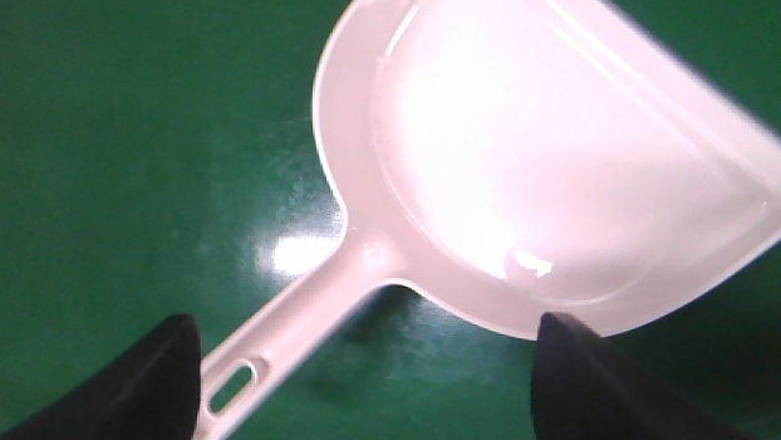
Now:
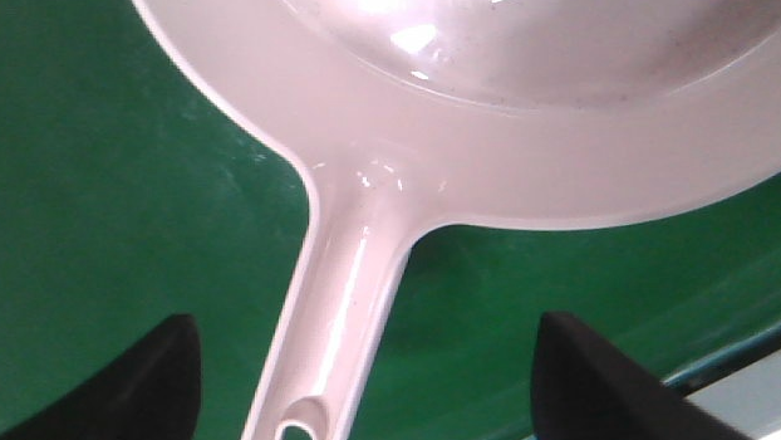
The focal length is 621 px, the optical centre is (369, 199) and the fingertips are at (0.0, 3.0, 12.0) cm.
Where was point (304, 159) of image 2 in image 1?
[349, 220]
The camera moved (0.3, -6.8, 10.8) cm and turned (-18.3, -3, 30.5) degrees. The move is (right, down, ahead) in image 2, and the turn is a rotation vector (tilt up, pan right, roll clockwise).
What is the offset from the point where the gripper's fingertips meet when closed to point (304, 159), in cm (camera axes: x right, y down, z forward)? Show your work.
Same point in image 1: (349, 220)
Lens distortion: small
Corrected for the turn = (349, 220) rotated by (18.3, 3, -30.5) degrees = (341, 25)
Parallax in y = 25 - 159 = -134 px
Pixels from centre = 25 - 199 = -174 px
Depth = (focal length * move down - pixels from centre * move ahead) / parallax = (621 * (-6.8) - (-174) * 10.8) / (-134) = (-4222.8 - (-1879.2)) / (-134) = -2343.6 / (-134) = 17.5 cm
Right of the camera = (x - centre x) * depth / focal length = (304 - 369) * 17.5 / 621 = -1.8 cm
Down from the camera = (y - centre y) * depth / focal length = (159 - 199) * 17.5 / 621 = -1.1 cm
From the fingertips = (right, down, depth) - fingertips = (-1.8, -1.1, 17.5) - (0.0, 3.0, 12.0) = (-1.8, -4.1, 5.5) cm
Would closing now pinch that exact spot? no
